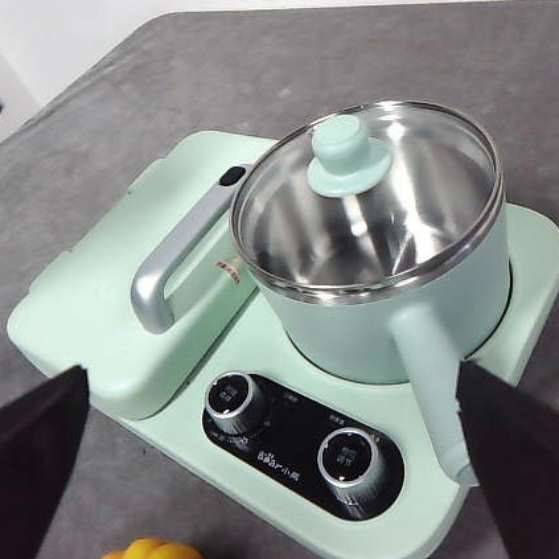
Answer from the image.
1. When the wrist drifts left in the image from above the curved silver handle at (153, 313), is it going away from or toward the lid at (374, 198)?
away from
2. Turn the picture a quarter turn clockwise: would the curved silver handle be below or above the lid?
above
3. If this image were a map with north pointing down, which of the curved silver handle or the lid would lie further north?
the curved silver handle
